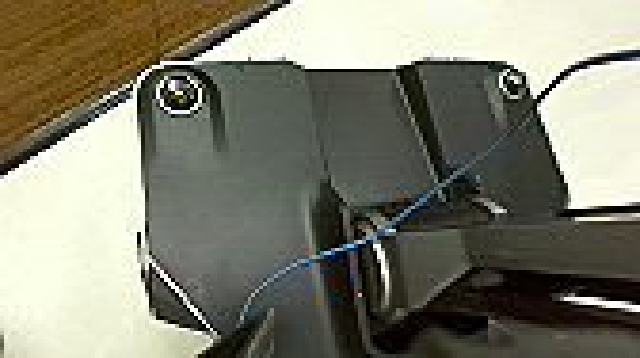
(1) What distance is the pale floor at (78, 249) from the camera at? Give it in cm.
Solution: About 61.6 centimeters
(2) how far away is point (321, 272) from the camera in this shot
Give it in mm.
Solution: About 400 millimeters
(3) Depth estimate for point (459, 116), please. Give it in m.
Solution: About 0.568 meters
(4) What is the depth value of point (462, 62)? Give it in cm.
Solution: About 60.1 centimeters
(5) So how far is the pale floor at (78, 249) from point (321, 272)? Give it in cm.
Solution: About 48.5 centimeters
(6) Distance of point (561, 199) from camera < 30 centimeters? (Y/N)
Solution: N
